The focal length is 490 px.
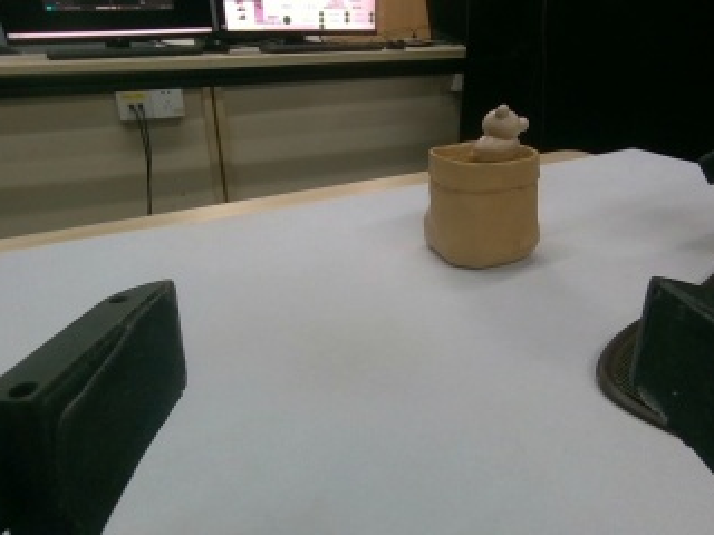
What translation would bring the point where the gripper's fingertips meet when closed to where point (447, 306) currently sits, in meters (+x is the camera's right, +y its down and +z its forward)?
(0.047, 0.017, 0.192)

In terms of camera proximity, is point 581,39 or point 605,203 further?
point 581,39

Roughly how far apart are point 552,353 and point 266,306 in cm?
17.0

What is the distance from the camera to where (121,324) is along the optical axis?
7.5cm

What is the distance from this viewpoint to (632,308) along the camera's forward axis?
301mm

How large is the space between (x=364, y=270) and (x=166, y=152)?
4.007 ft

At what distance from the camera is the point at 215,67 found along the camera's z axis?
133.5 centimetres

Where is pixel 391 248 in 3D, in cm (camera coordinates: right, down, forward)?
(2.7, -1.5, 38.2)

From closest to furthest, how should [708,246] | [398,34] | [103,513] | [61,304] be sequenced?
[103,513]
[61,304]
[708,246]
[398,34]

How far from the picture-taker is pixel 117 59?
130.0 cm

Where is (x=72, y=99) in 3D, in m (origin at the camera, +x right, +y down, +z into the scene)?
(-0.727, -0.430, 1.232)

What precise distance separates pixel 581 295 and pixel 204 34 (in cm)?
168.1

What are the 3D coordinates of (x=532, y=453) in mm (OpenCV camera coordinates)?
(73, 78, 201)

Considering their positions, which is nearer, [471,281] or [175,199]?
[471,281]

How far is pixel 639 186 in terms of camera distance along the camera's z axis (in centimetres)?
52.0

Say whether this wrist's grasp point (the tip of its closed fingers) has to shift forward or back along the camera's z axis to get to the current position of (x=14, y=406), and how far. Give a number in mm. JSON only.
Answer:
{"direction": "back", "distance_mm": 58}

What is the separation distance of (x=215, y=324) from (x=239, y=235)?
13.2 cm

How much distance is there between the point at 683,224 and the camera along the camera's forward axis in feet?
1.403

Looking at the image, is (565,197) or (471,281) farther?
(565,197)

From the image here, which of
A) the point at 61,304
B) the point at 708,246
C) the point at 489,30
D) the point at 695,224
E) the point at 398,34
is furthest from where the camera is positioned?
the point at 398,34

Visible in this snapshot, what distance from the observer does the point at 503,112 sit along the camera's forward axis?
35.3cm

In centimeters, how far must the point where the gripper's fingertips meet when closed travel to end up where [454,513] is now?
10.7

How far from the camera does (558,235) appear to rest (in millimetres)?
405

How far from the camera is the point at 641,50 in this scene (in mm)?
1083

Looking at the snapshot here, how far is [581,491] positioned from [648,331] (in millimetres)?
132

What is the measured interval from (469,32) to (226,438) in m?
1.548

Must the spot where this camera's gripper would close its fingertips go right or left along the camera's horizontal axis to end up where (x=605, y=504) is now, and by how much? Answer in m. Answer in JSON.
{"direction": "right", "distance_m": 0.083}
